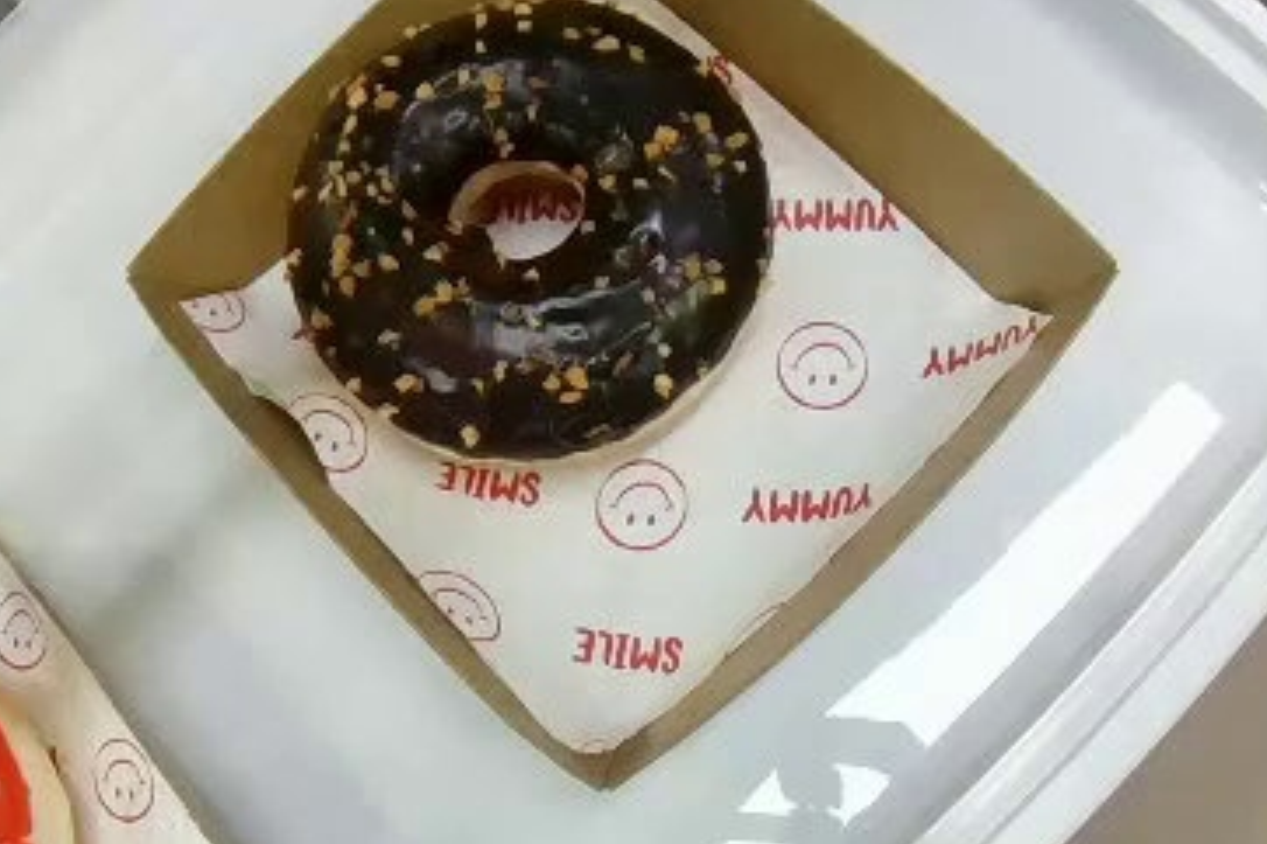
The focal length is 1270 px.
- the chocolate donut located at (551, 351) width (real): 0.090 meters
- the chocolate donut located at (551, 351) depth estimate: 0.224 meters
